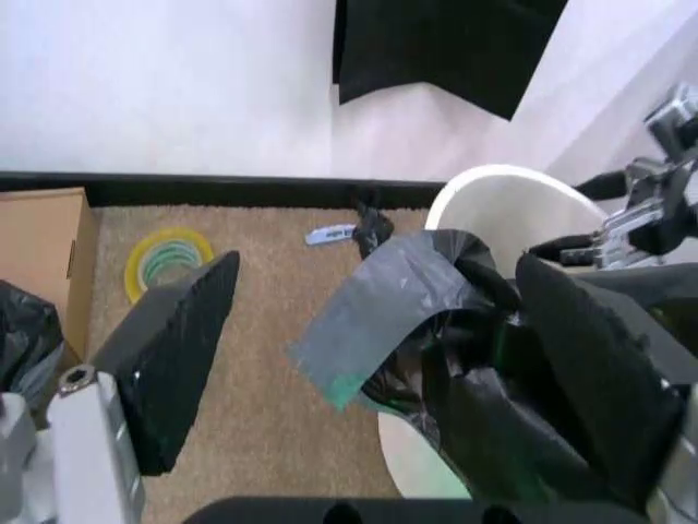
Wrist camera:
1. the depth at the point at (281, 428)?
roughly 47.9 cm
2. the depth at the point at (652, 251)?
roughly 32.2 cm
3. the depth at the point at (609, 142)?
roughly 71.1 cm
4. the depth at the point at (417, 47)?
roughly 49.5 cm
5. the depth at the point at (245, 313)?
roughly 55.0 cm
